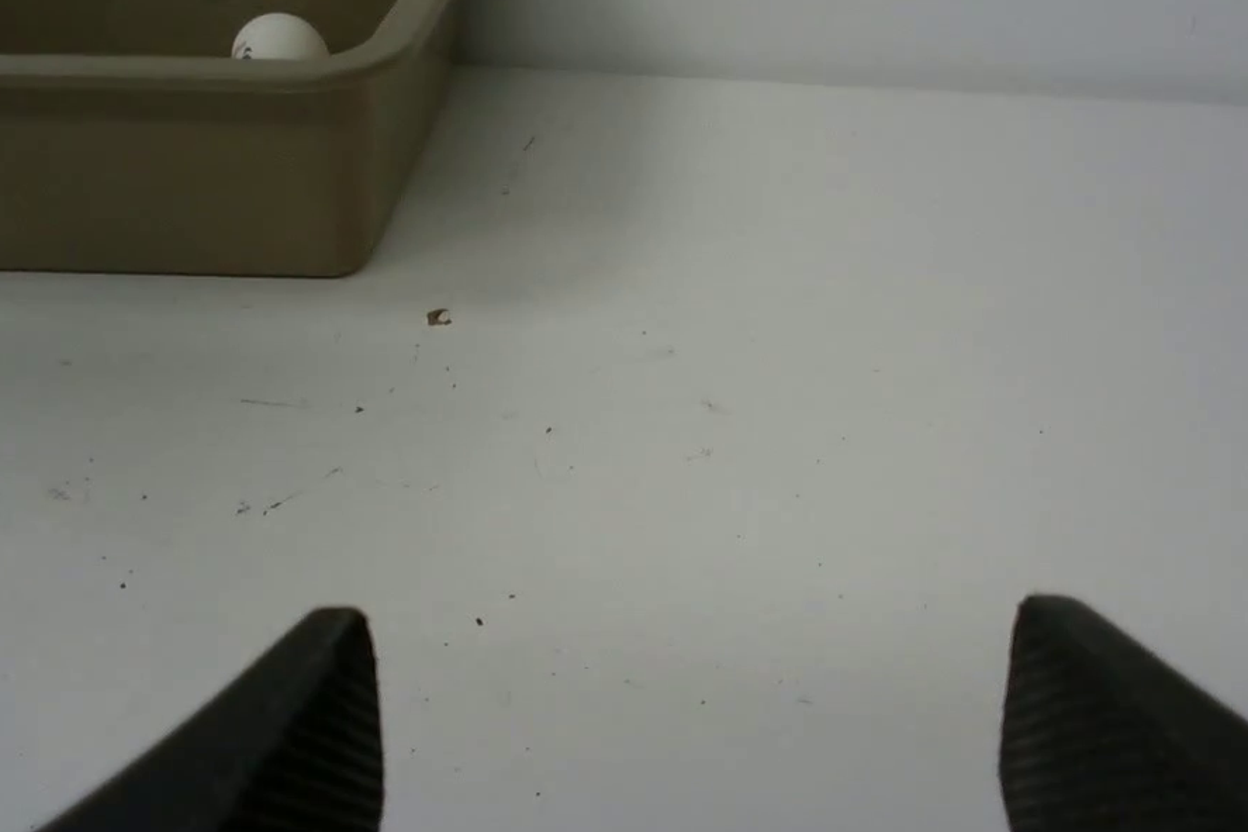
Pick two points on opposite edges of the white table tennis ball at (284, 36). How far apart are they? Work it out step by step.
Real size ≈ 3.4 cm
Edge pixels: (237, 36), (320, 36)
Size in pixels = 320 − 237 = 83 px
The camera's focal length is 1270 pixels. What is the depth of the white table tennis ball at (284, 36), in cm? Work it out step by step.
Distance from the camera = focal length × real size ÷ size in pixels = 1270 × 3.4 ÷ 83 = 52.0 cm
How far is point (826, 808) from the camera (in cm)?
27.3
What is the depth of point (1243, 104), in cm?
55.5
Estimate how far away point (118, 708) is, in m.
0.299
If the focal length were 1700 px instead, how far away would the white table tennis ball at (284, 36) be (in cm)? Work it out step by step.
Distance from the camera = focal length × real size ÷ size in pixels = 1700 × 3.4 ÷ 83 = 69.6 cm
